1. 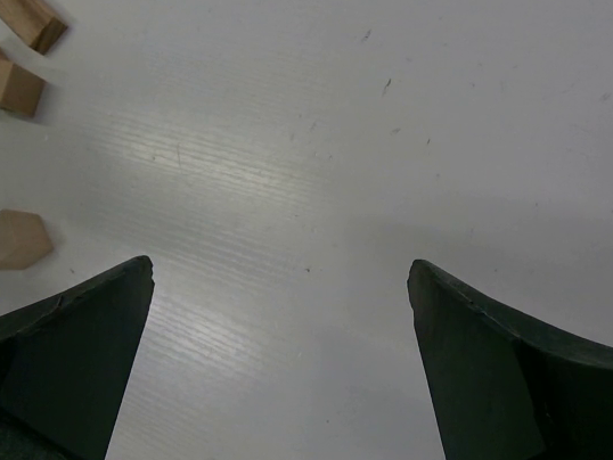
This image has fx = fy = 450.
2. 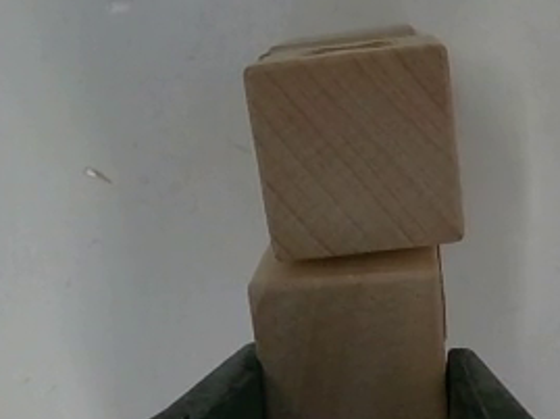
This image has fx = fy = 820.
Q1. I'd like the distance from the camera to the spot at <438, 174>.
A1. ~12.1 centimetres

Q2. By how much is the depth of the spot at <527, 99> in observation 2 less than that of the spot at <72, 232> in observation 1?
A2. 11.5 centimetres

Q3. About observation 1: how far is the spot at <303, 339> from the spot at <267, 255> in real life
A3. ~5.4 centimetres

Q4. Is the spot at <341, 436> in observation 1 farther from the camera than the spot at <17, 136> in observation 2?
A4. yes

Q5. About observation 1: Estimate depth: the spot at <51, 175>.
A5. ~31.0 centimetres

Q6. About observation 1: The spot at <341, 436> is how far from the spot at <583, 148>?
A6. ~21.0 centimetres

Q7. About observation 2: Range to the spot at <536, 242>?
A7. ~19.6 centimetres

